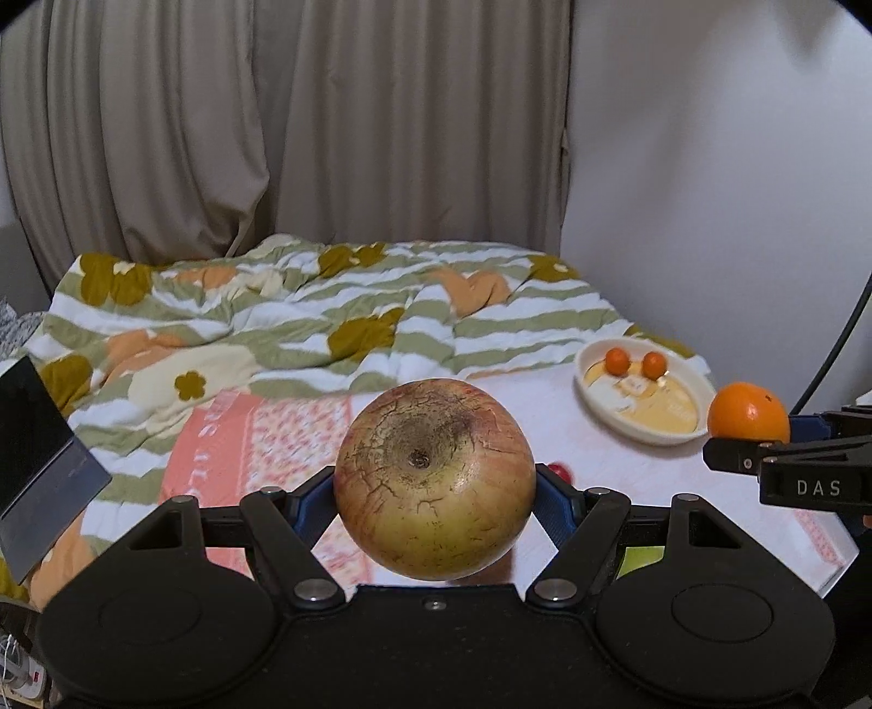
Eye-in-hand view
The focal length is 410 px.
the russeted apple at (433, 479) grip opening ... 6 centimetres
